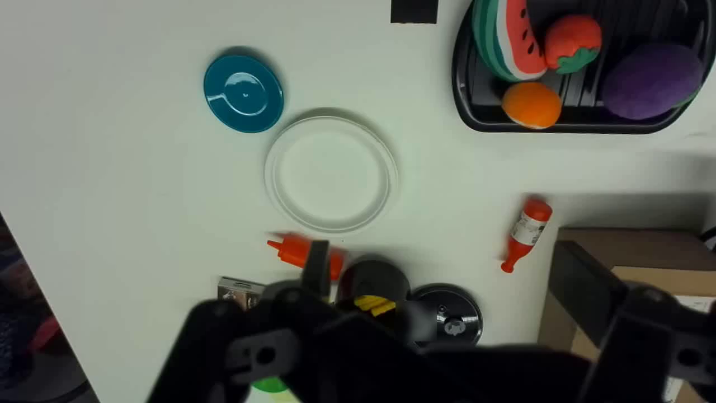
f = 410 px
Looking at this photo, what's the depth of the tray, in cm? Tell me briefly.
About 46.0 cm from the camera.

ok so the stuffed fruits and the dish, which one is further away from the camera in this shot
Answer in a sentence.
It would be the dish.

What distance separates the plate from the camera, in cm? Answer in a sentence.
The depth is 55.1 cm.

